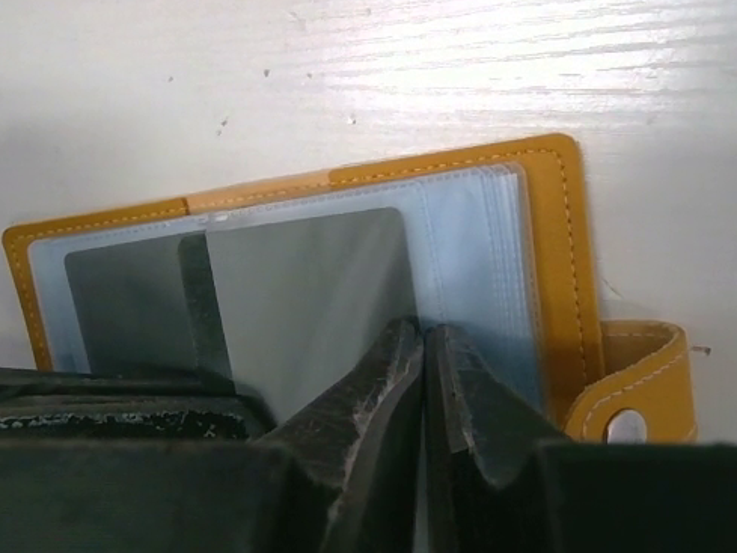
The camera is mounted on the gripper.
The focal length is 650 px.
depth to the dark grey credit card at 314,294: 16 cm
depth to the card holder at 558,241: 14 cm
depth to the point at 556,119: 13 cm
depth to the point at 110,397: 16 cm
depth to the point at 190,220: 17 cm
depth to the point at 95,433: 15 cm
